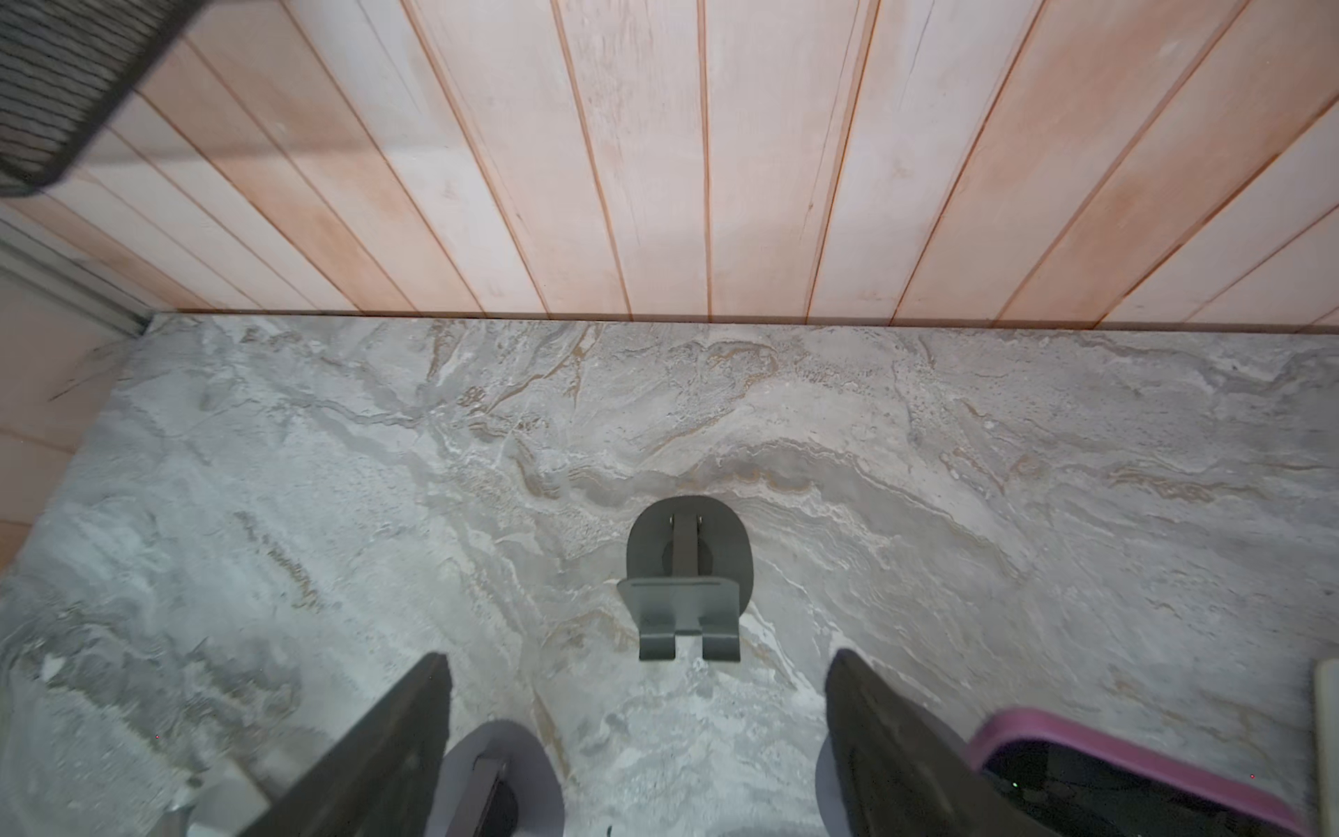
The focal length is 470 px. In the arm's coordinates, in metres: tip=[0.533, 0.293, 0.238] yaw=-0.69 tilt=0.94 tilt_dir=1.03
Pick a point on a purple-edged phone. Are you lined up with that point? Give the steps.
Purple-edged phone: pixel (1095, 786)
Where the gripper would land if it went straight down: (701, 662)
Gap right in the picture ≈ 0.113 m
Gap up in the picture ≈ -0.026 m
Picture right, in the arm's axes = (cos(yaw), sin(yaw)) = (cos(-0.69), sin(-0.69)) = (0.771, -0.637)
Picture up, in the arm's axes = (-sin(yaw), cos(yaw)) = (0.637, 0.771)
Move = gap right × picture right + gap up × picture up = 0.113 × (0.771, -0.637) + (-0.026) × (0.637, 0.771) = (0.071, -0.092) m
Goal = tip + move = (0.533, 0.293) + (0.071, -0.092) = (0.604, 0.201) m
Distance to move = √(0.071² + (-0.092)²) = 0.116 m
Lined up (within 0.02 m)? 0.116 ≥ 0.02, so no
